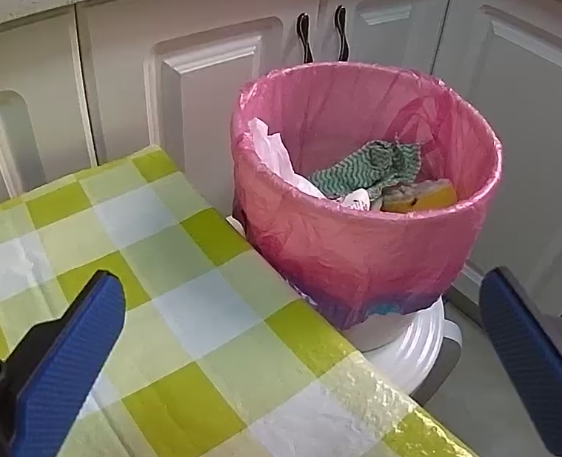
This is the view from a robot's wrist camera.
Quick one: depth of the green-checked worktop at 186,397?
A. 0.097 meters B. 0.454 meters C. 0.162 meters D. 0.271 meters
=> D
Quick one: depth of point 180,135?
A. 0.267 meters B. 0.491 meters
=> B
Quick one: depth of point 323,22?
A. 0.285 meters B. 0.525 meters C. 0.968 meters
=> B
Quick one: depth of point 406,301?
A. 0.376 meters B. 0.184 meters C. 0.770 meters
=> A
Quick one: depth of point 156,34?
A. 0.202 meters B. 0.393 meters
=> B
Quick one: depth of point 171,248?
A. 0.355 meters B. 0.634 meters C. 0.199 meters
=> A
